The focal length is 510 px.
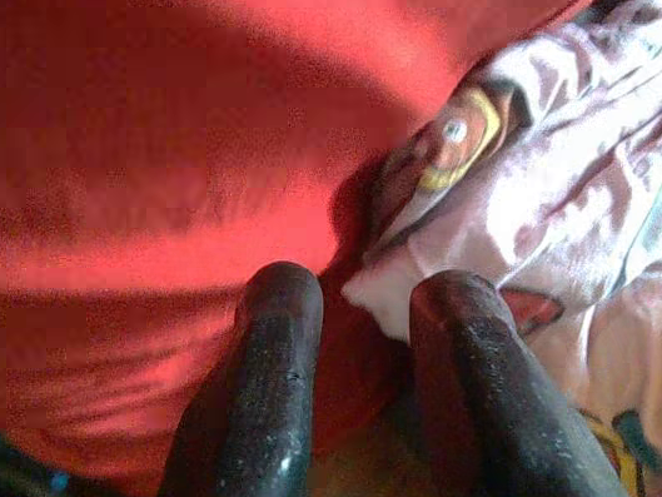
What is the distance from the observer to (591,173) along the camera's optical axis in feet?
1.012

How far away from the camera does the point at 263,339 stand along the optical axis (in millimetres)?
70

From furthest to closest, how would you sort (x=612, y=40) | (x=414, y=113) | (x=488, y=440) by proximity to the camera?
(x=612, y=40)
(x=414, y=113)
(x=488, y=440)

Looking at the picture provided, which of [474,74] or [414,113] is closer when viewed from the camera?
[414,113]

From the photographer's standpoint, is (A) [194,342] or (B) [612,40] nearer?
(A) [194,342]

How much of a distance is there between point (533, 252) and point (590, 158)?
0.246ft

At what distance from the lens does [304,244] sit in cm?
24.5

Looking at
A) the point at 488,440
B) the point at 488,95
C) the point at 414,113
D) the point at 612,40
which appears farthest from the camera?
the point at 612,40

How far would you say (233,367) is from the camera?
68mm

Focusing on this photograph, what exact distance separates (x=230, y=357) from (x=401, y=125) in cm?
18.3

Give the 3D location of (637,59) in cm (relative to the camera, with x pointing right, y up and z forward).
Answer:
(19.3, 11.9, 31.9)

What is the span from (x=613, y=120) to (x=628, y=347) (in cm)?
13.9

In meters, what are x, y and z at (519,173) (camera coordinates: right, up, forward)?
(0.109, 0.043, 0.293)

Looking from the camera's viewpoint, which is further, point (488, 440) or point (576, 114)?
point (576, 114)

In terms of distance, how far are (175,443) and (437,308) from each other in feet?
0.154

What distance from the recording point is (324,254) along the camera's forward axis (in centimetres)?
27.5

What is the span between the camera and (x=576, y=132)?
0.998 feet

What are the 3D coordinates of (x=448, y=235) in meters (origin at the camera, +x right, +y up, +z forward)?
(0.067, 0.007, 0.287)

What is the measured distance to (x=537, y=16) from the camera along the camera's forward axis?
28.3 centimetres

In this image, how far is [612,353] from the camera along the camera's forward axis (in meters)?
0.303

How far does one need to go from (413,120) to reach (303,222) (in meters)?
0.070

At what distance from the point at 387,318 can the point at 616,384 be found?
0.465ft

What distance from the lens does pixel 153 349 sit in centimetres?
22.5
